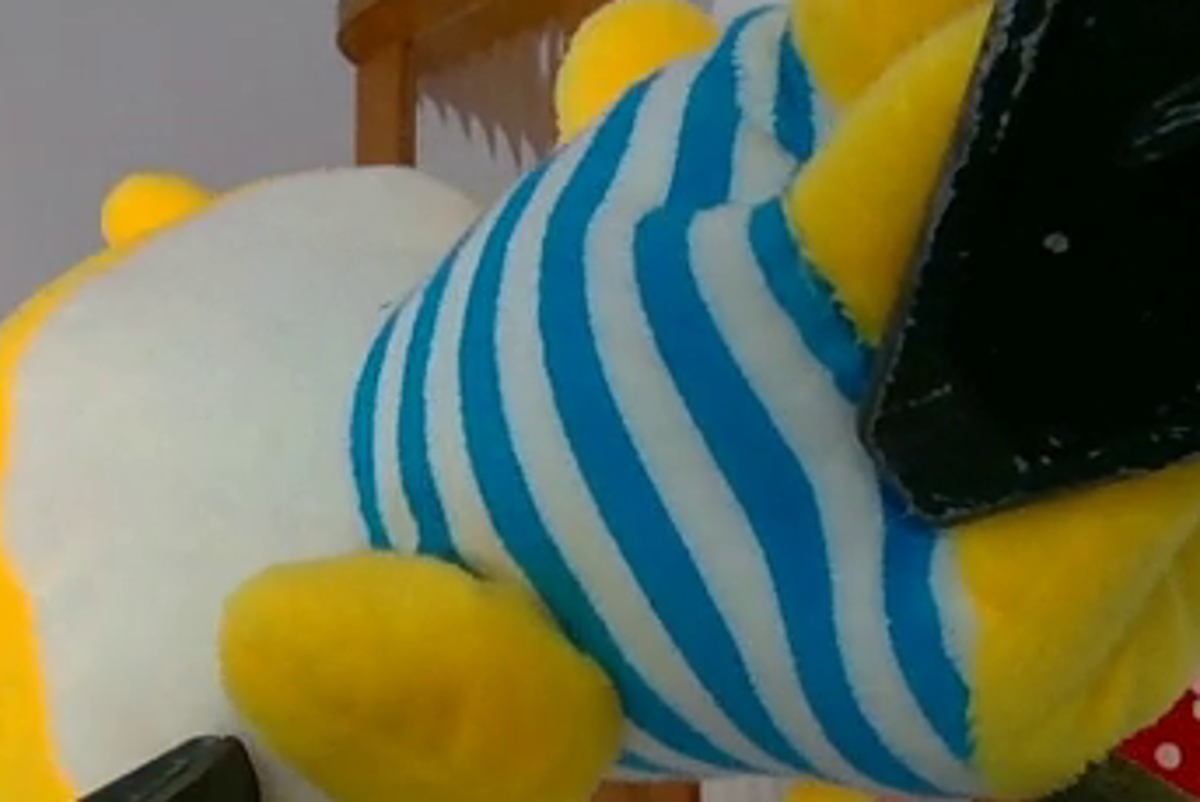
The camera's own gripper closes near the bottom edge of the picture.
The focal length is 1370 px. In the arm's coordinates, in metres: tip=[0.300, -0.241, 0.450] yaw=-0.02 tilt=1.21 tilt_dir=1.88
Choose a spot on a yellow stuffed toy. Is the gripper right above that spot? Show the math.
Yellow stuffed toy: at (484, 513)
Spot straight below the gripper: (631, 770)
Gap right in the image ~ 0.005 m (measured in the arm's xy plane; from this camera angle, the point appears left of the landing spot)
Gap up in the image ~ 0.023 m
Image right, in the arm's axes = (cos(yaw), sin(yaw)) = (cos(-0.02), sin(-0.02)) = (1.000, -0.020)
Image up, in the arm's axes = (-sin(yaw), cos(yaw)) = (0.020, 1.000)
Move = gap right * image right + gap up * image up = 0.005 * (1.000, -0.020) + 0.023 * (0.020, 1.000) = (0.005, 0.023) m
New position = tip + move = (0.300, -0.241) + (0.005, 0.023) = (0.305, -0.218) m
Distance to move = sqrt(0.005**2 + 0.023**2) = 0.024 m
Lined up (within 0.02 m)? 0.024 >= 0.02, so no
